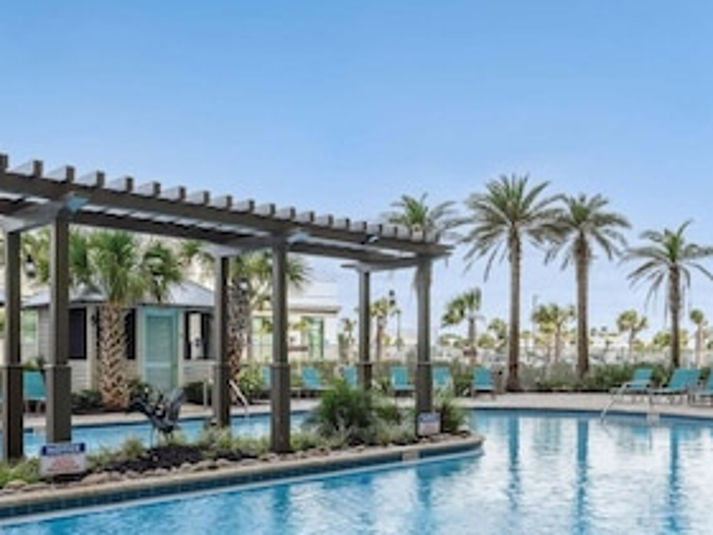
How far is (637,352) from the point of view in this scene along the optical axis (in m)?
46.5

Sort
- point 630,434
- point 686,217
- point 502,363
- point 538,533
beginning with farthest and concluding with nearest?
point 502,363 → point 686,217 → point 630,434 → point 538,533

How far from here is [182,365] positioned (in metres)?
19.6

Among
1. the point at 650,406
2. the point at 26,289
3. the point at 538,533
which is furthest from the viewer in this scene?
the point at 26,289

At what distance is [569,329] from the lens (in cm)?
6910

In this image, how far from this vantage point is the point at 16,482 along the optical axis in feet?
25.6

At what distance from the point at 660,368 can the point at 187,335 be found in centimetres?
1419

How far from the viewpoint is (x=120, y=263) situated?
1678cm

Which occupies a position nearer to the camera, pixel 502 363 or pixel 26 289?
pixel 26 289

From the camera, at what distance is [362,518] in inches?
297

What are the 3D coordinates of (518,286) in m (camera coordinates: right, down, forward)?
(5.50, 0.73, 24.37)

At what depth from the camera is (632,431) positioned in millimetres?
14727

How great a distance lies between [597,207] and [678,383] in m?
7.48

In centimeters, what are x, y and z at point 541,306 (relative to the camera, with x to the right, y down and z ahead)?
(1729, 388, 6682)

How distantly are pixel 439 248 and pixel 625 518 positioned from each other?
6018 mm

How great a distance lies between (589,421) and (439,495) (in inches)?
360

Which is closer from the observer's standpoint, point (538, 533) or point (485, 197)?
point (538, 533)

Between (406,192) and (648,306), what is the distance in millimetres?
11442

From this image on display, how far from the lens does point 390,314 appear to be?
196 ft

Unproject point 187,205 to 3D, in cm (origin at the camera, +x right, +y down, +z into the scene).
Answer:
(-202, -70, 939)

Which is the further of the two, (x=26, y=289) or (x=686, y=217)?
(x=686, y=217)

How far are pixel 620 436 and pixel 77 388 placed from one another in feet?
40.9

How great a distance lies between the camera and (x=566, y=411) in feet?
58.2
